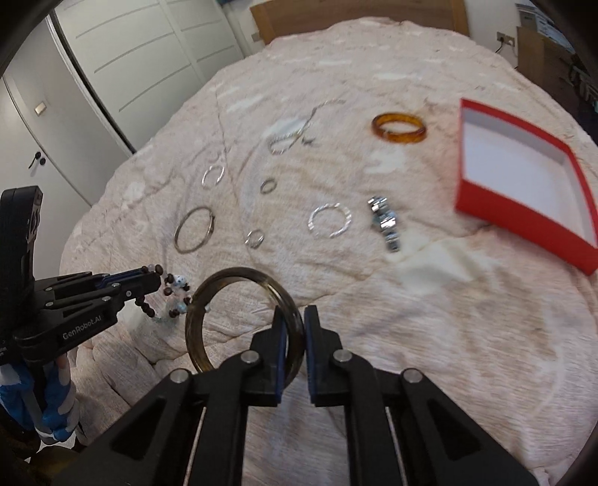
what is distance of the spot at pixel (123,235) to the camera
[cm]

32.4 cm

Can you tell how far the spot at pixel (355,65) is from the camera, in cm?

48.5 cm

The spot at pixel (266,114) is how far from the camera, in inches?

14.8 in

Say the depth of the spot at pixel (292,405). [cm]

12.8 cm

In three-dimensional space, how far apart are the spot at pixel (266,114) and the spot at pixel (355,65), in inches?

14.9 in

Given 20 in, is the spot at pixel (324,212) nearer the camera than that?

Yes

